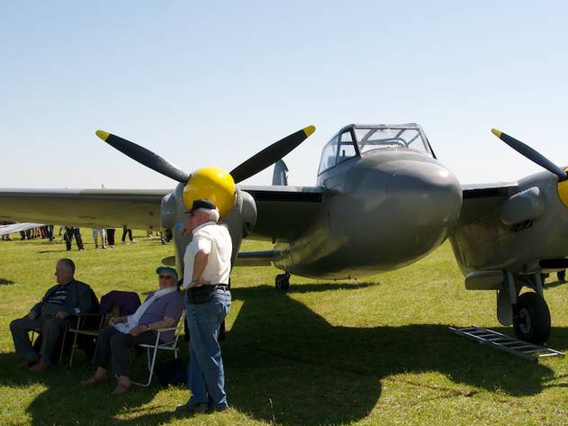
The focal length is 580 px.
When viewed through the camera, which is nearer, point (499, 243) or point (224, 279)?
point (224, 279)

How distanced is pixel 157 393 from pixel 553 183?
583cm

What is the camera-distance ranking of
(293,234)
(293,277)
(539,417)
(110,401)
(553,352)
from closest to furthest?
(539,417) → (110,401) → (553,352) → (293,234) → (293,277)

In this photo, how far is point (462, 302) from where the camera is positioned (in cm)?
1228

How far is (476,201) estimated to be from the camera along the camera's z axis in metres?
8.62

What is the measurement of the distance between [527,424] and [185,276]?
3.46 meters

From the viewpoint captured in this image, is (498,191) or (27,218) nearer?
(498,191)

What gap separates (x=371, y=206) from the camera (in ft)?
23.3

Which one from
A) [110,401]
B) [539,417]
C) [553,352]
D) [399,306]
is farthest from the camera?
[399,306]

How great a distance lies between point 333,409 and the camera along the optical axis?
5.77 meters

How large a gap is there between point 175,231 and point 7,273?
15.6 m

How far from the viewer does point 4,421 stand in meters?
5.73

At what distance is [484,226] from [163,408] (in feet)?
18.9

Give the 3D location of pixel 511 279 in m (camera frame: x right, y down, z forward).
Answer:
(3.59, 1.05, 8.78)

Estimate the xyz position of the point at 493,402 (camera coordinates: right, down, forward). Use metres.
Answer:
(2.16, 1.95, 5.78)

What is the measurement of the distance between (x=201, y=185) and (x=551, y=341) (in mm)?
5907

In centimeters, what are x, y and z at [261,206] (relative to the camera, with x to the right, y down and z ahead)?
(-32, -9, 852)

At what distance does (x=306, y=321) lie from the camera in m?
10.9

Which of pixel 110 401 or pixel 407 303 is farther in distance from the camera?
pixel 407 303

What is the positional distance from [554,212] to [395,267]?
235 cm

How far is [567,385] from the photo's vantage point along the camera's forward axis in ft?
20.6

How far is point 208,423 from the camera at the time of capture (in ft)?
17.8

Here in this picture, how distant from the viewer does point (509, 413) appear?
17.8ft
